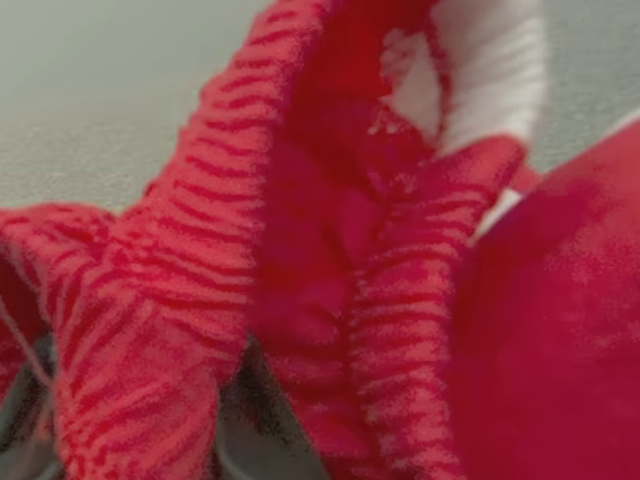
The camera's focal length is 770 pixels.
> What's farther from the viewpoint: the spot at pixel (21, 179) or the spot at pixel (22, 36)?
the spot at pixel (22, 36)
> Is the spot at pixel (50, 104) nearer to the point the photo was taken from than the spot at pixel (18, 82)? (Y/N)
Y
> How far do you reckon the spot at pixel (22, 36) is from the spot at pixel (50, 104)? Use inches. No need to be exact.
16 inches
> Can you estimate how far the spot at pixel (18, 82) is from the spot at pixel (21, 179)? Use inches. No need to be exact.
22 inches
